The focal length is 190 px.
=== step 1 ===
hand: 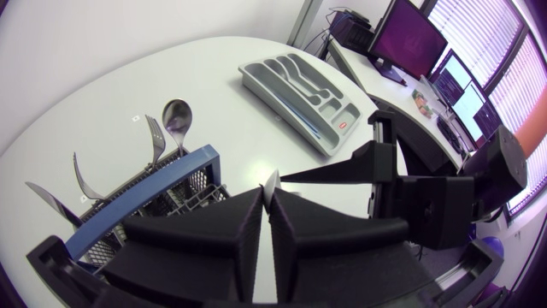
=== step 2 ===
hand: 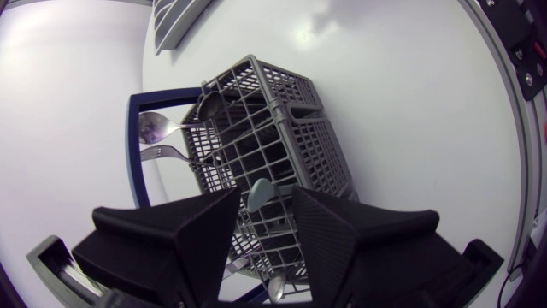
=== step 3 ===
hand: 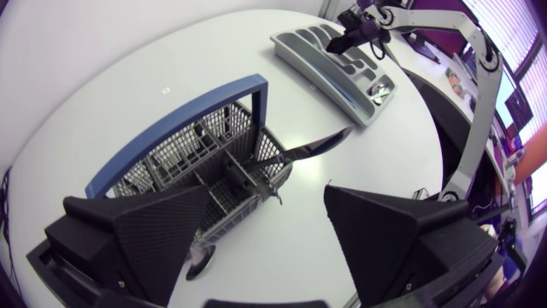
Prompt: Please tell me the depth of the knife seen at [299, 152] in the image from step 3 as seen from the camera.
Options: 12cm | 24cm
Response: 24cm

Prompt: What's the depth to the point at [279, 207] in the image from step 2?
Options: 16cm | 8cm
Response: 16cm

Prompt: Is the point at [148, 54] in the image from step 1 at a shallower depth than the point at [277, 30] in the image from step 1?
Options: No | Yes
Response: Yes

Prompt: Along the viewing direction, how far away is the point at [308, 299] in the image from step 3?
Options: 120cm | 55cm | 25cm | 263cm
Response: 25cm

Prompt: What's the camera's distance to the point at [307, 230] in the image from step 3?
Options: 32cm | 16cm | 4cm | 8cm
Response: 32cm

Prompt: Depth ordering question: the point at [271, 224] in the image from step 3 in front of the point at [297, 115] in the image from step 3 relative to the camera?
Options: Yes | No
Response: Yes

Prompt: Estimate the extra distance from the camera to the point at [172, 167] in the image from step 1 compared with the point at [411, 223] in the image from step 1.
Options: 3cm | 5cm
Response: 5cm

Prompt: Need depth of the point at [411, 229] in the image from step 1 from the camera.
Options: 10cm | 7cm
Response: 10cm

